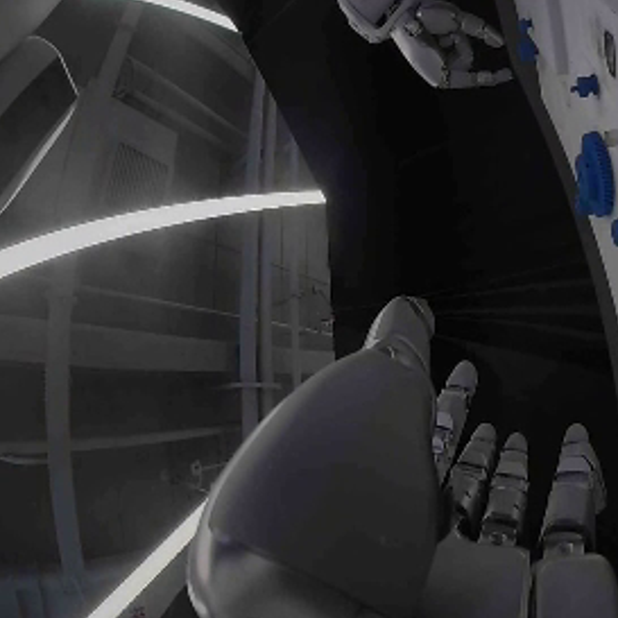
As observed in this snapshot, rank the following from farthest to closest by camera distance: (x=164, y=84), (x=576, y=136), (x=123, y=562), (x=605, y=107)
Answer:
(x=164, y=84)
(x=123, y=562)
(x=576, y=136)
(x=605, y=107)

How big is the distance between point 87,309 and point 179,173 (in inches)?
49.85

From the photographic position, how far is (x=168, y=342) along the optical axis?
2053mm

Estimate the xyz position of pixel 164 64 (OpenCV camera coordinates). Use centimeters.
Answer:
(-148.2, -189.2, 260.1)

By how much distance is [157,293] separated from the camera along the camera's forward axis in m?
2.430

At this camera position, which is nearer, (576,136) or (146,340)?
(576,136)

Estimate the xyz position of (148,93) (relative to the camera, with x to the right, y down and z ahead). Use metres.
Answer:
(-1.551, -1.591, 2.523)

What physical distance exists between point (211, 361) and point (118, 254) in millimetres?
1004

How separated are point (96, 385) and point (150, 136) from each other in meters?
1.696

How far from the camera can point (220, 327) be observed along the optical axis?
270.9 centimetres

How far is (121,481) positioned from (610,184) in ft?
9.211

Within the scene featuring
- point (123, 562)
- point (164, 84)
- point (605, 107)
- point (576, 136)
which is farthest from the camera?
point (164, 84)

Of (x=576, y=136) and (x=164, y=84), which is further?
(x=164, y=84)

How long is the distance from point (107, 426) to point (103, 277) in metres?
0.869

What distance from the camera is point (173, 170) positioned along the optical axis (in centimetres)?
264.5

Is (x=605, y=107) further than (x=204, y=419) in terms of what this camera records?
No

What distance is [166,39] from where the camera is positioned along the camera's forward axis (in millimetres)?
2606

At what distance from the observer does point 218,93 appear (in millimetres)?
3055

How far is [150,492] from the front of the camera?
223.3 cm

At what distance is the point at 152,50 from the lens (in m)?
2.507

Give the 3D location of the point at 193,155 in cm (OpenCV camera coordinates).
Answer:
(-112.6, -116.5, 279.8)

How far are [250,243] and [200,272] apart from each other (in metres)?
0.551

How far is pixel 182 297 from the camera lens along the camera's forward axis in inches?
101.36
